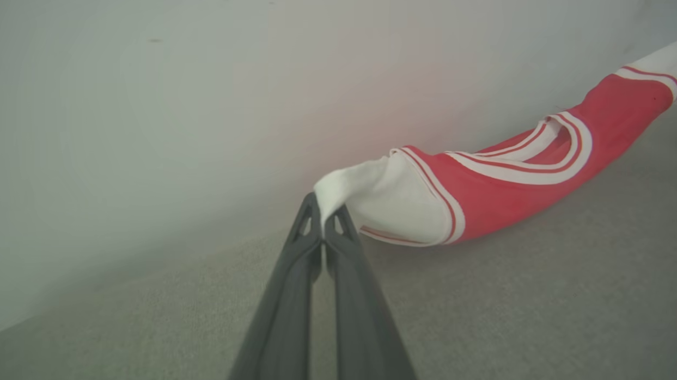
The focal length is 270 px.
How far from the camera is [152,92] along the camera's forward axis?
0.27 metres

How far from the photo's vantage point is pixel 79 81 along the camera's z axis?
246 millimetres

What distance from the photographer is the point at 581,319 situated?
17.3 centimetres

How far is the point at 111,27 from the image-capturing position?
228mm

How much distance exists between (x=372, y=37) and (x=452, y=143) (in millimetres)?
238

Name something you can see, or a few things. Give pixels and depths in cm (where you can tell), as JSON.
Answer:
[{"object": "shirt", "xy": [506, 177]}, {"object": "pale wall", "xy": [152, 101], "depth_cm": 27.9}]

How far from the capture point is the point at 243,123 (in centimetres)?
32.5

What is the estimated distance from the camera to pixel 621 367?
149 millimetres

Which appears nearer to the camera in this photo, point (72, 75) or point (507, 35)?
point (72, 75)

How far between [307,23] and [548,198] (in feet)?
0.94

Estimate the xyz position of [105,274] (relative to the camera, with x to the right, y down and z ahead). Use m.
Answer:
(-0.362, 0.133, 0.401)

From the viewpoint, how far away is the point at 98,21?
8.75 inches

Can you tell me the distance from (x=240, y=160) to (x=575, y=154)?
14.41 inches

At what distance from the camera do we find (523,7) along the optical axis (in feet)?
1.11

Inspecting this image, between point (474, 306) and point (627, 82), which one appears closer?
point (474, 306)

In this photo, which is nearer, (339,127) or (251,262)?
(251,262)

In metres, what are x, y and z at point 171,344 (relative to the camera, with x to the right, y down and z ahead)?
(-0.122, 0.114, 0.192)

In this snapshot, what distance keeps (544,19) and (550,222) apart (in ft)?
1.04
